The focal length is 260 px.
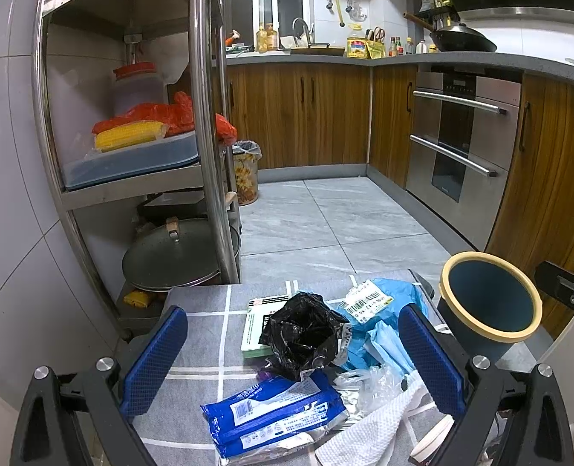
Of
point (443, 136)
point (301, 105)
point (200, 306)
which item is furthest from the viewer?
point (301, 105)

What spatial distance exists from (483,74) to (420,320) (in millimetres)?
961

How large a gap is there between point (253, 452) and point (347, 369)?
0.179 meters

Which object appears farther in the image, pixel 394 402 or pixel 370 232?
pixel 370 232

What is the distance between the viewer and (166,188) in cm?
42.6

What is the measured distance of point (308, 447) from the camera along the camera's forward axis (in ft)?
0.790

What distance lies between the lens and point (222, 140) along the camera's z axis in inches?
24.18

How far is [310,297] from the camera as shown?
327 millimetres

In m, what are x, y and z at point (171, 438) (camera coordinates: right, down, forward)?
(-0.155, 0.272, 0.242)

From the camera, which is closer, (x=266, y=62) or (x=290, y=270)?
(x=290, y=270)

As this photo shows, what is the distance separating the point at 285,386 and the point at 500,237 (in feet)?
2.624

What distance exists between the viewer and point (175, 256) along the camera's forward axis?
0.608m

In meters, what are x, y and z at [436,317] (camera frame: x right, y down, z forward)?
(0.272, 0.154, 0.404)

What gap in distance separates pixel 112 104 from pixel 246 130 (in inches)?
34.94

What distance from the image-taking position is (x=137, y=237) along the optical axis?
2.591 feet

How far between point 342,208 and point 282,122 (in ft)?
2.056

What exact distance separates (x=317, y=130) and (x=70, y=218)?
139.9 centimetres

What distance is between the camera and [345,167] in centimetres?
166.0

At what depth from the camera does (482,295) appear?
0.518 meters

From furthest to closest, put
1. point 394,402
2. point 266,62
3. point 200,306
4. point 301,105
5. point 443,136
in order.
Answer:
point 301,105 → point 266,62 → point 443,136 → point 200,306 → point 394,402

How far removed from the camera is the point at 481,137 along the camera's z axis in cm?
66.4

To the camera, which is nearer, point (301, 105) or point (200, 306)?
point (200, 306)

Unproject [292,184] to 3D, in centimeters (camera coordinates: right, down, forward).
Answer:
(3.2, -30.6, 162.9)
